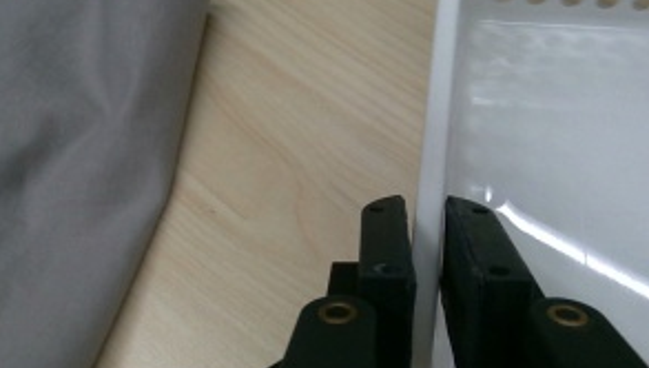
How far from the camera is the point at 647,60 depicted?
181 mm

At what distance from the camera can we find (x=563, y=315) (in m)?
0.067

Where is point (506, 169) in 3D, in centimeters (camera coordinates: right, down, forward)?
(6.8, -0.5, 17.4)

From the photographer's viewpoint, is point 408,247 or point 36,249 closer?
point 408,247

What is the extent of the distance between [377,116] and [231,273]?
0.276ft

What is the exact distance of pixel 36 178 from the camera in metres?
0.190

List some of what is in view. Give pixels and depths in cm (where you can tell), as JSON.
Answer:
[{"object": "cloth", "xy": [7, 189], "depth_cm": 18.6}, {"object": "clear shiny sheet", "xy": [639, 156]}]

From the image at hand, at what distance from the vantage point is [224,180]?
0.196 m

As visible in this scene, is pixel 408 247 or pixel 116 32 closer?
pixel 408 247

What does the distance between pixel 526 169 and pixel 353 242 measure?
0.230 feet

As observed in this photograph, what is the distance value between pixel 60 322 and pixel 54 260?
0.023 m

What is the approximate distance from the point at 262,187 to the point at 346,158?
35mm

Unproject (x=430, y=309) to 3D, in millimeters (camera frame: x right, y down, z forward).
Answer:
(20, 24, 90)

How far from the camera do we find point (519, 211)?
0.167 m

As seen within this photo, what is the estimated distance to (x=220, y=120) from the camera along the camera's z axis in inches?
8.19

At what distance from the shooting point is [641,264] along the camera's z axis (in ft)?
0.500

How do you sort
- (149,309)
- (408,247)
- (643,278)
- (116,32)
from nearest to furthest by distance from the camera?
(408,247) < (643,278) < (149,309) < (116,32)

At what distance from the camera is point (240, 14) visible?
0.231m
